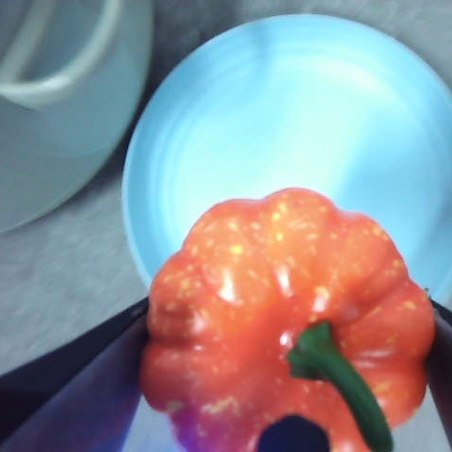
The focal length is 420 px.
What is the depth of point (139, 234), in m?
0.253
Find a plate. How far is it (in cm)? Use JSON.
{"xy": [303, 123], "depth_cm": 26.7}
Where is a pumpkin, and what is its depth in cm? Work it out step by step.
Pixel: (284, 315)
Edge pixels: (148, 320), (433, 320)
Apparent span = 433 - 148 = 285 px
Real span ≈ 6.9 cm
Distance from the camera = focal length · real span / apparent span = 420 · 6.9 / 285 = 10.2 cm
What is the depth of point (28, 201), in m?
0.233
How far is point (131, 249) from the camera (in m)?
0.250
